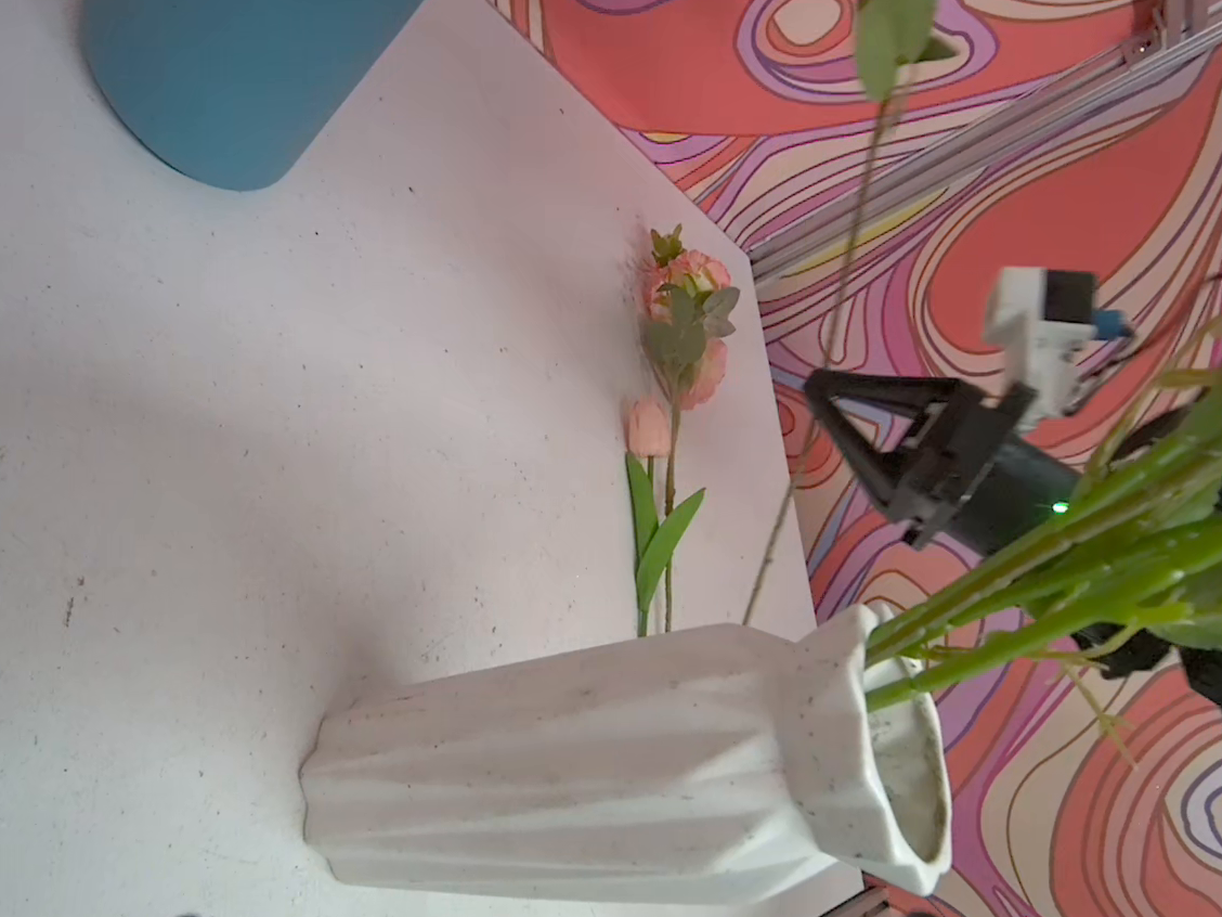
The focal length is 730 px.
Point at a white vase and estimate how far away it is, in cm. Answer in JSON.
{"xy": [671, 767], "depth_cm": 19.6}
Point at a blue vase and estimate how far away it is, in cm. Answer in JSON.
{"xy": [245, 9], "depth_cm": 27.5}
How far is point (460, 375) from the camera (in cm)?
45.4
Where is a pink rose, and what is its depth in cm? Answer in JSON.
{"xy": [700, 392], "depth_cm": 63.3}
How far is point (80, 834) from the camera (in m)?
0.249
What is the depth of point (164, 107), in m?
0.308
